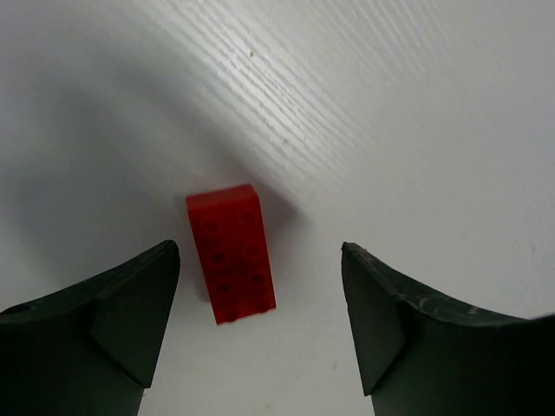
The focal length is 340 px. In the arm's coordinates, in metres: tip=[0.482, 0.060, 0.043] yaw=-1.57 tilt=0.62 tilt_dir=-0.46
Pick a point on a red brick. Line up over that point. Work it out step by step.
Red brick: pixel (230, 253)
Where the gripper would land: (254, 242)
Offset right in the picture ~ -0.011 m
Offset up in the picture ~ -0.004 m
Picture right, in the arm's axes = (cos(yaw), sin(yaw)) = (cos(-1.57), sin(-1.57)) = (0.001, -1.000)
Picture up, in the arm's axes = (-sin(yaw), cos(yaw)) = (1.000, 0.001)
Move = offset right * picture right + offset up * picture up = -0.011 * (0.001, -1.000) + (-0.004) * (1.000, 0.001) = (-0.004, 0.011) m
Goal = tip + move = (0.482, 0.060) + (-0.004, 0.011) = (0.478, 0.071) m
Length of the move = sqrt((-0.004)**2 + 0.011**2) = 0.012 m
Lined up before the move (within 0.02 m)? 0.012 < 0.02, so yes
